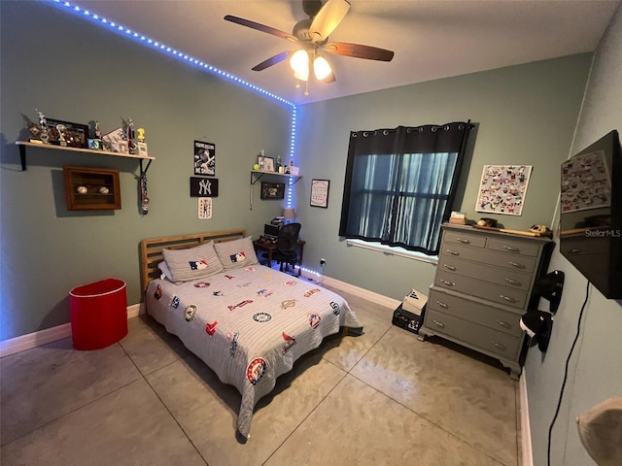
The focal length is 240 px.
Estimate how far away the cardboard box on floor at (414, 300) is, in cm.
272.1
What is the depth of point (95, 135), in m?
2.01
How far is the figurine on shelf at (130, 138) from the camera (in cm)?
219.9
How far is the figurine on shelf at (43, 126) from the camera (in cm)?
177.8
